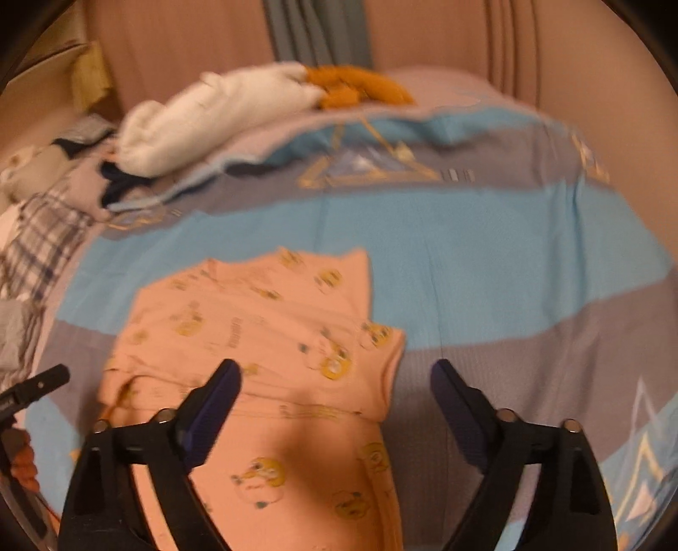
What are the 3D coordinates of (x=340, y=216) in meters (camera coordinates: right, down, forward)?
(0.002, -0.102, 0.349)

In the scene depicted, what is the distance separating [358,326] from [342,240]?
0.431 ft

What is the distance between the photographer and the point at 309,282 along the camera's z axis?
271 mm

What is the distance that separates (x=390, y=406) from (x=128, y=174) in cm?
80.7

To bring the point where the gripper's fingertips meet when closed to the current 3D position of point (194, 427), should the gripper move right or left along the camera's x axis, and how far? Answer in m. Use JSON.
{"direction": "left", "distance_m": 0.045}

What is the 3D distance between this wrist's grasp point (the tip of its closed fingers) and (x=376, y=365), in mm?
70

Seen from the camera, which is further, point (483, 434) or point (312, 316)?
point (312, 316)

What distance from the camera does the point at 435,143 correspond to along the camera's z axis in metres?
0.420

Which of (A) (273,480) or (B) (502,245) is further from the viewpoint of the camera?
(B) (502,245)

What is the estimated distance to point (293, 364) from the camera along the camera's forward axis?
218 millimetres

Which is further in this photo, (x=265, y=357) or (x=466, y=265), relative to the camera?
(x=466, y=265)

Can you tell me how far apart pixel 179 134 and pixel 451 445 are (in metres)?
0.688

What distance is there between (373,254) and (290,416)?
19.0 cm

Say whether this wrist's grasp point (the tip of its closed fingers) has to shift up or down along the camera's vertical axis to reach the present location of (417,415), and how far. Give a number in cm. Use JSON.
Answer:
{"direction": "down", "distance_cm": 5.7}

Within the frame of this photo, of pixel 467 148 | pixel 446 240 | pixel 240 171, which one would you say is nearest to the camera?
pixel 446 240

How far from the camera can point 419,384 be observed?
0.630 feet

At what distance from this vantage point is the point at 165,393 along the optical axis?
21.3 cm

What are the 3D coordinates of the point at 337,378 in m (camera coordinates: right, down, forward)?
(-0.001, 0.070, 0.202)

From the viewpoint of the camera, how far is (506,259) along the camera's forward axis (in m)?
0.253

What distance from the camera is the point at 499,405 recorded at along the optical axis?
0.534 ft

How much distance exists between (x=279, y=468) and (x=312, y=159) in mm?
503

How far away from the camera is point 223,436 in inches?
7.18

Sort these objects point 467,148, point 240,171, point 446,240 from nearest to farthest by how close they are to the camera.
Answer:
point 446,240 → point 467,148 → point 240,171

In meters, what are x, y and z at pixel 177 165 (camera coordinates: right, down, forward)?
(-0.394, -0.307, 0.499)

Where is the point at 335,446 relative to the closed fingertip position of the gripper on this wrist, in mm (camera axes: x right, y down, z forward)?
(-3, 78, 40)

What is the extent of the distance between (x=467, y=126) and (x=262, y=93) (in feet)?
1.500

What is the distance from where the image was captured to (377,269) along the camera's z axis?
277 mm
